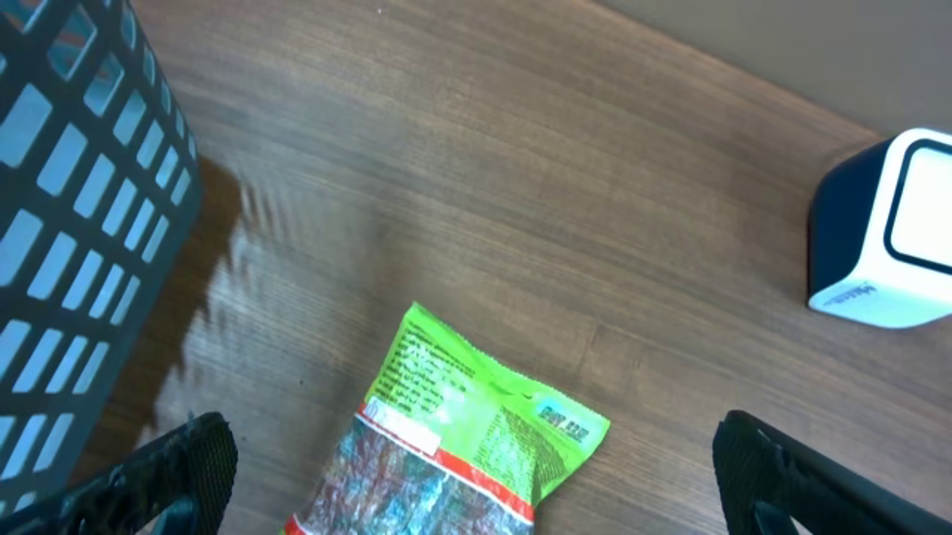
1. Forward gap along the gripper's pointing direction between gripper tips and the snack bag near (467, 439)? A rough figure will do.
about 13 cm
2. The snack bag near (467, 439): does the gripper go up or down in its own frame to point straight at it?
down
